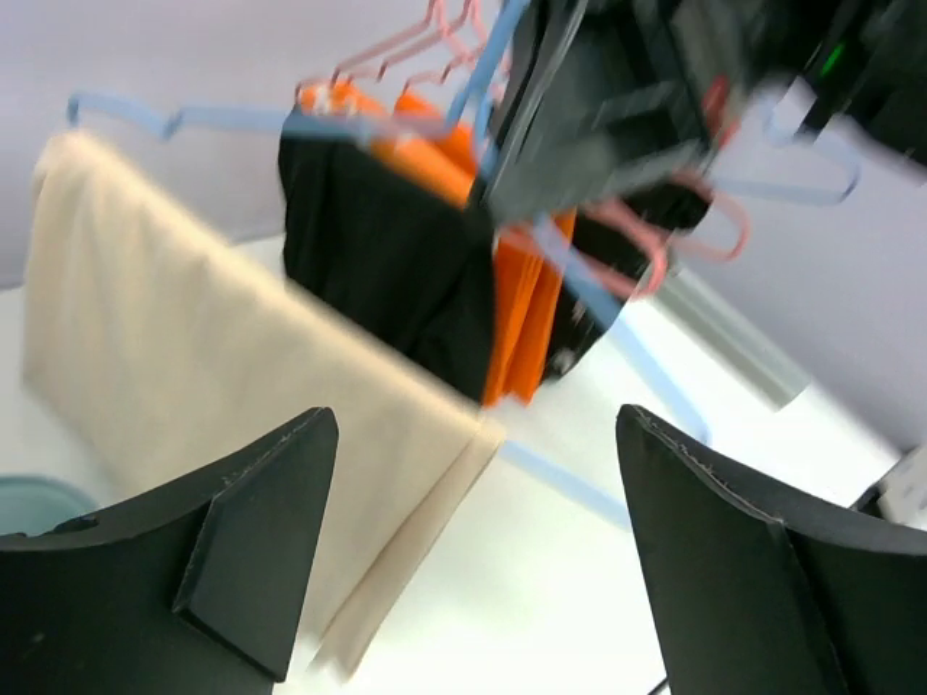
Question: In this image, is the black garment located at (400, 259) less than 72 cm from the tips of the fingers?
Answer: yes

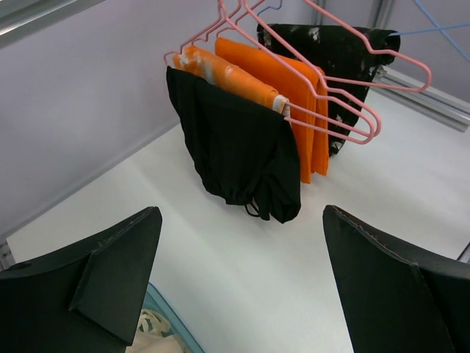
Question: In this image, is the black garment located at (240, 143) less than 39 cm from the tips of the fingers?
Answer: yes

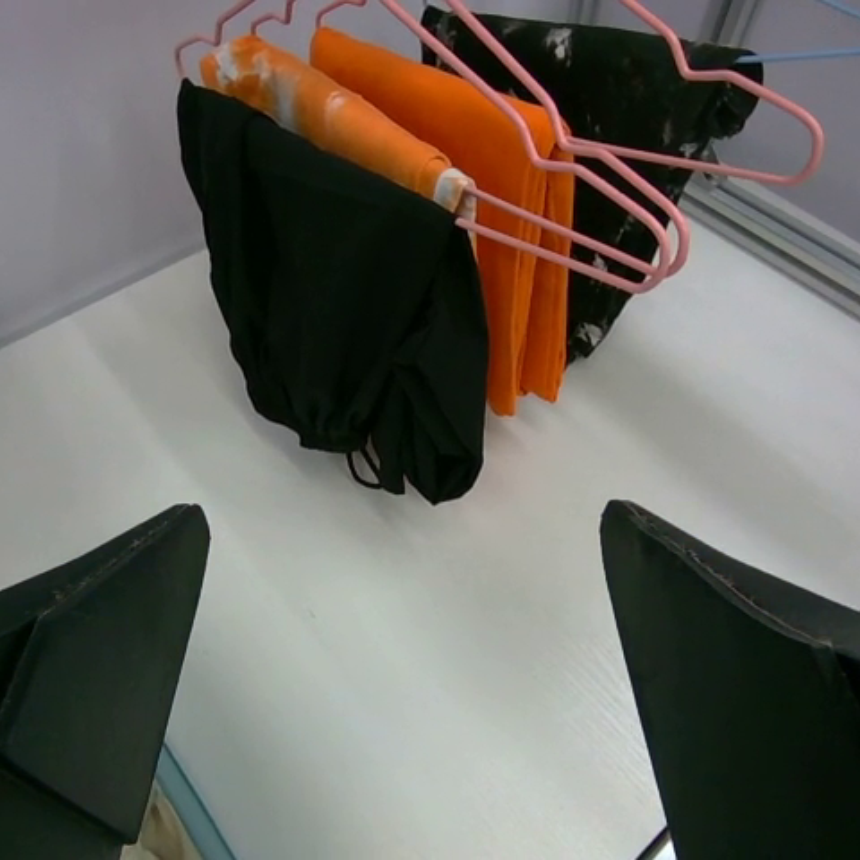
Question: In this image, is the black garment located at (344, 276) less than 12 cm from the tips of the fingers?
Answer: no

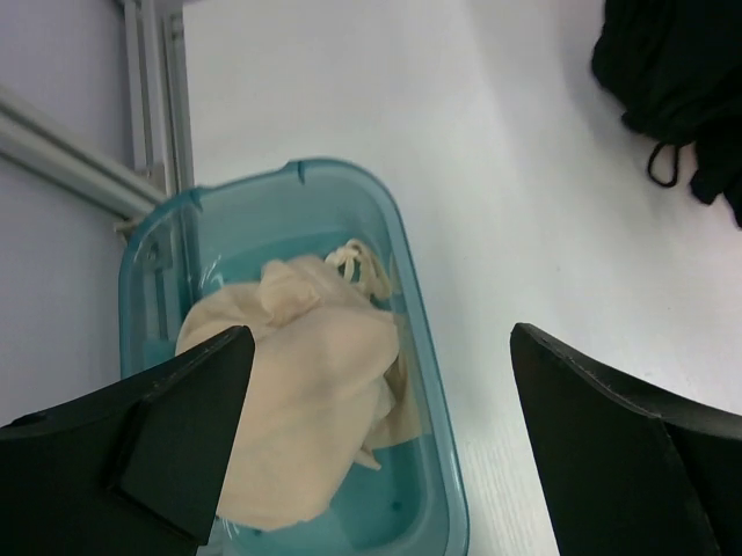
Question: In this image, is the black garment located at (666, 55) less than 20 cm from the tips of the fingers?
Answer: no

